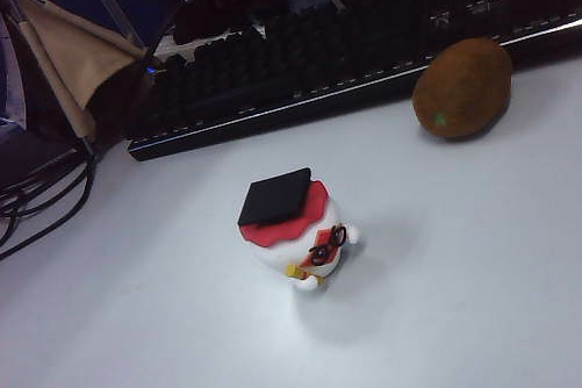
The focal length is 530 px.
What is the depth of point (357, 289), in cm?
28.9
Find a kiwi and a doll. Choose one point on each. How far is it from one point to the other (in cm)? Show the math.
Kiwi: at (461, 87), depth: about 32.8 cm
Doll: at (295, 225), depth: about 26.9 cm
Difference in the image plane: about 12.8 cm
Depth difference = 32.8 - 26.9 = 5.9 cm
Straight-line distance = sqrt(difference in the image plane^2 + depth difference^2) = sqrt(12.8^2 + 5.9^2) = 14.1 cm
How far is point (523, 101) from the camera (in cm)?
36.1
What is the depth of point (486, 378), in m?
0.227
